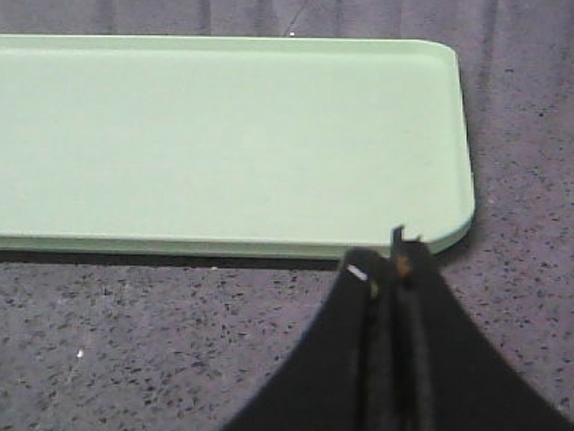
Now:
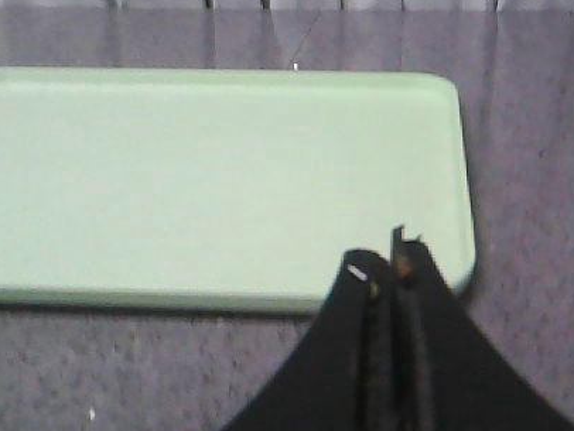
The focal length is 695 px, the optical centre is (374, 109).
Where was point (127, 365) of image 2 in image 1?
[117, 308]
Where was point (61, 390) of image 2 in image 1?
[48, 332]
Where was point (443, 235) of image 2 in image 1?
[441, 189]
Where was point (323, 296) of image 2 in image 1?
[318, 241]
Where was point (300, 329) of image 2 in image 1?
[296, 277]
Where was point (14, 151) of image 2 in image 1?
[5, 111]
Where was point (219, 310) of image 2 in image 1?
[215, 256]
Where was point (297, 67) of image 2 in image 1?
[294, 34]
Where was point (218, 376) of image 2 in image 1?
[211, 319]
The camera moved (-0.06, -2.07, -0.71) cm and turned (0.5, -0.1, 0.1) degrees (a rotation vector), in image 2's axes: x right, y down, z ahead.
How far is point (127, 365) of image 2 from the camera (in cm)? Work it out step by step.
In image 1: (117, 308)
Lens distortion: small
Without the rotation = (117, 308) rotated by (-0.5, 0.1, -0.1) degrees = (118, 315)
Parallax in y = 315 - 365 = -50 px
Pixels from centre = 315 - 109 = 206 px
Depth = (focal length × move down - pixels from centre × move ahead) / parallax = (695 × (-2.07) - 206 × (-0.71)) / (-50) = (-1438.65 - (-146.26)) / (-50) = -1292.39 / (-50) = 25.8 cm
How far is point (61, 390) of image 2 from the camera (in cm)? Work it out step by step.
In image 1: (48, 332)
Lens distortion: small
Without the rotation = (48, 332) rotated by (-0.5, 0.1, -0.1) degrees = (49, 339)
Parallax in y = 339 - 390 = -51 px
Pixels from centre = 339 - 109 = 230 px
Depth = (focal length × move down - pixels from centre × move ahead) / parallax = (695 × (-2.07) - 230 × (-0.71)) / (-51) = (-1438.65 - (-163.3)) / (-51) = -1275.35 / (-51) = 25.0 cm
